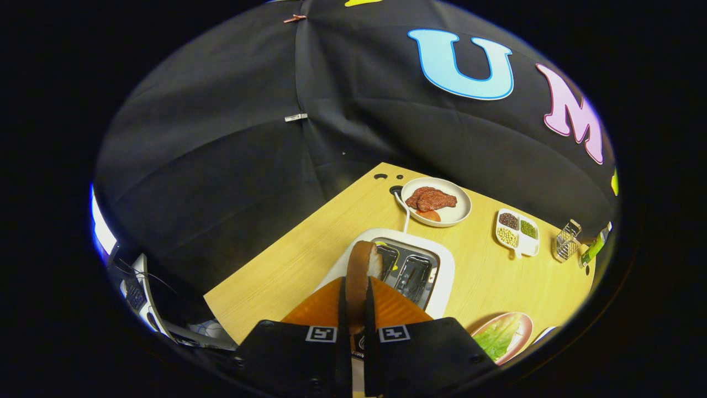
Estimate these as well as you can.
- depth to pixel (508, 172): 44.9 centimeters
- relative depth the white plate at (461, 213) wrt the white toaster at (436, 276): 28.2 centimeters
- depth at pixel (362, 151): 77.9 centimeters
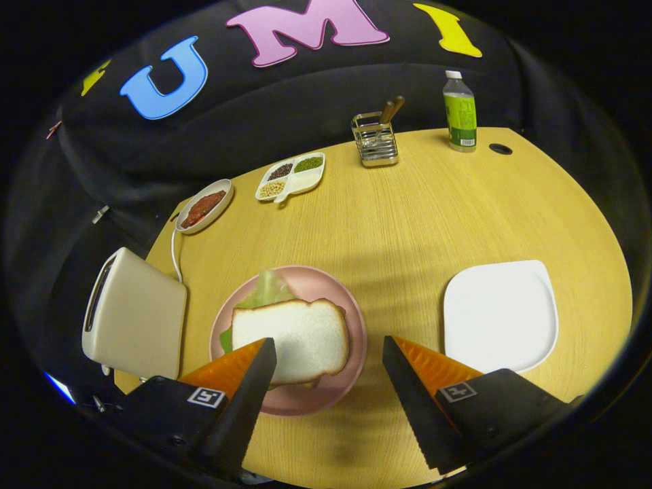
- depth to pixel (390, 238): 29.2 centimeters
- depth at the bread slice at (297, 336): 21.6 centimeters
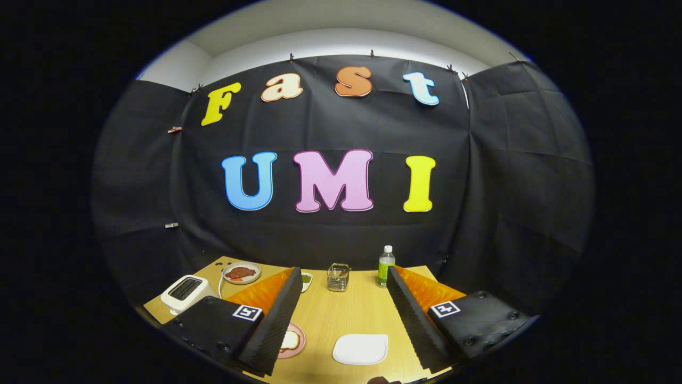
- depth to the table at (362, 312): 48.2 centimeters
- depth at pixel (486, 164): 73.1 centimeters
